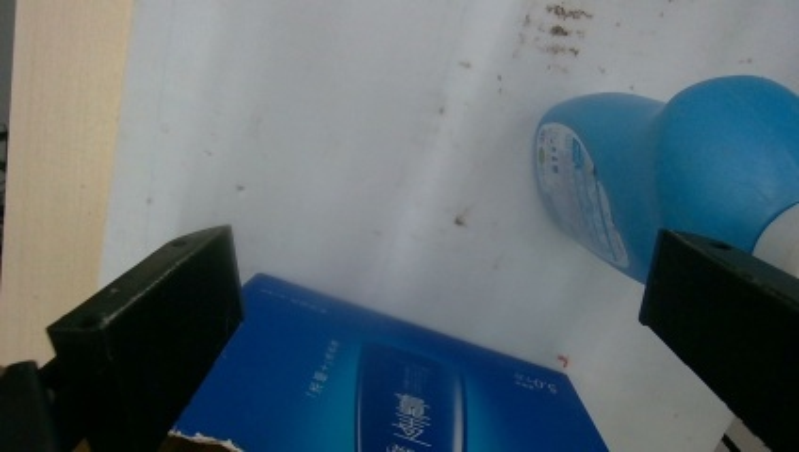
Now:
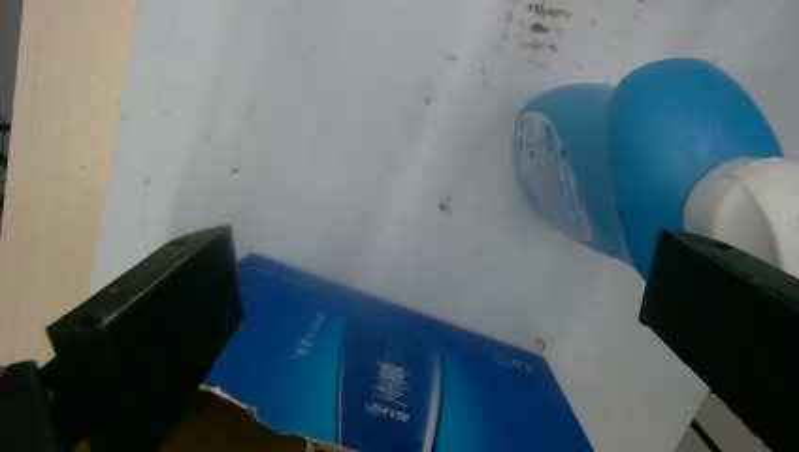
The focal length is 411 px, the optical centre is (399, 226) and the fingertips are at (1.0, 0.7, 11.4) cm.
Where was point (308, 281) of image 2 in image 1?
[319, 302]
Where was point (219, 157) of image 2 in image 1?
[223, 174]
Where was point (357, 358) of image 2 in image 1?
[374, 392]
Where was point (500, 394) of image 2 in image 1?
[525, 422]
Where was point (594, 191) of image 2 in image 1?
[633, 217]
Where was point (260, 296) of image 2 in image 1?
[271, 324]
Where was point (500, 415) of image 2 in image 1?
[527, 447]
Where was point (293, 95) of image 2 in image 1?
[297, 107]
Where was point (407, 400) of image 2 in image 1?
[430, 438]
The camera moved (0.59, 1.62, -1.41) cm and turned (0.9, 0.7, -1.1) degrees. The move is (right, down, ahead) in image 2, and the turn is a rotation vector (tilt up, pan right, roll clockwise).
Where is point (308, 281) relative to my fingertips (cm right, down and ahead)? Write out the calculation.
Same point in image 1: (319, 302)
Lens distortion: small
With the camera's turn undone = (319, 302) rotated by (-0.9, -0.7, 1.1) degrees = (312, 307)
Shift in y = 307 - 281 = 26 px
Pixels from centre = 307 - 226 = 81 px
Depth = (focal length * move down - pixels from centre * move ahead) / shift = (411 * 1.62 - 81 * (-1.41)) / 26 = (665.82 - (-114.21)) / 26 = 780.03 / 26 = 30.0 cm
Right of the camera = (x - centre x) * depth / focal length = (308 - 399) * 30.0 / 411 = -6.6 cm
Down from the camera = (y - centre y) * depth / focal length = (281 - 226) * 30.0 / 411 = 4.0 cm
Offset = (right, down, depth) - fingertips = (-6.6, 4.0, 30.0) - (1.0, 0.7, 11.4) = (-7.6, 3.3, 18.6) cm
Would the fingertips close on that exact spot? no
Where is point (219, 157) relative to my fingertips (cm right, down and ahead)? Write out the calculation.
Same point in image 1: (223, 174)
Lens distortion: small
With the camera's turn undone = (223, 174) rotated by (-0.9, -0.7, 1.1) degrees = (218, 177)
Shift in y = 177 - 157 = 20 px
Pixels from centre = 177 - 226 = -49 px
Depth = (focal length * move down - pixels from centre * move ahead) / shift = (411 * 1.62 - (-49) * (-1.41)) / 20 = (665.82 - 69.09) / 20 = 596.73 / 20 = 29.8 cm
Right of the camera = (x - centre x) * depth / focal length = (219 - 399) * 29.8 / 411 = -13.1 cm
Down from the camera = (y - centre y) * depth / focal length = (157 - 226) * 29.8 / 411 = -5.0 cm
Offset = (right, down, depth) - fingertips = (-13.1, -5.0, 29.8) - (1.0, 0.7, 11.4) = (-14.1, -5.7, 18.4) cm
Would the fingertips close on that exact spot? no
